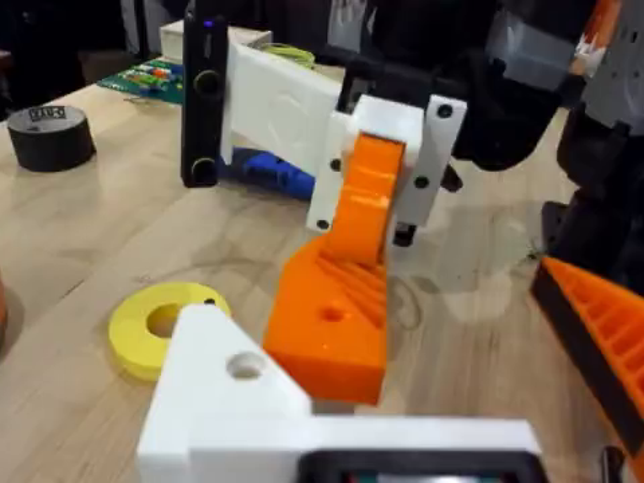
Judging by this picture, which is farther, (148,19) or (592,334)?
(148,19)

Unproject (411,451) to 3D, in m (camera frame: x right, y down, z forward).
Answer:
(0.018, 0.042, 0.099)

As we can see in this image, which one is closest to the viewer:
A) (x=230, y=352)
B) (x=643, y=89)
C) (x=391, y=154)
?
(x=230, y=352)

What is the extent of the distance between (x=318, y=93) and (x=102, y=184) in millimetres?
361

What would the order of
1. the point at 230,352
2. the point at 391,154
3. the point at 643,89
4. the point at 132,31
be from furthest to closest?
the point at 132,31
the point at 643,89
the point at 391,154
the point at 230,352

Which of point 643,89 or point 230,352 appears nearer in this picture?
point 230,352

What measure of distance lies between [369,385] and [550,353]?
30.1cm

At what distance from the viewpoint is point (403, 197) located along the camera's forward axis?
0.276 m

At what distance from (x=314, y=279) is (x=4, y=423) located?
0.839ft

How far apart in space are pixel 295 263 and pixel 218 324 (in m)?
0.048

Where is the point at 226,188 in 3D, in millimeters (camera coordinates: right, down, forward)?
(-111, -61, 562)

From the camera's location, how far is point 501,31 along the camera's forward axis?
323mm

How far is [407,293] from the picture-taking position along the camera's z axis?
1.437 feet

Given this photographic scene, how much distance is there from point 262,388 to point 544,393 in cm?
30.5

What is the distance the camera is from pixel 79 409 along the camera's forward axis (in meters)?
0.315

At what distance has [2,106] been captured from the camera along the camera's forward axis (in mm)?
2471

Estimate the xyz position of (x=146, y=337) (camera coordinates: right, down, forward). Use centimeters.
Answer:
(-12.7, 7.0, 35.1)

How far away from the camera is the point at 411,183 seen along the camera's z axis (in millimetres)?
271

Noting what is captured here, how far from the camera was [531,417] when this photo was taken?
0.344 metres

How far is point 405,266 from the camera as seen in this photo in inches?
18.53

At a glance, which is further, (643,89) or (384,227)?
(643,89)

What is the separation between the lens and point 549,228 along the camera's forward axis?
20.51 inches

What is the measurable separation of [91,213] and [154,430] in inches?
17.46
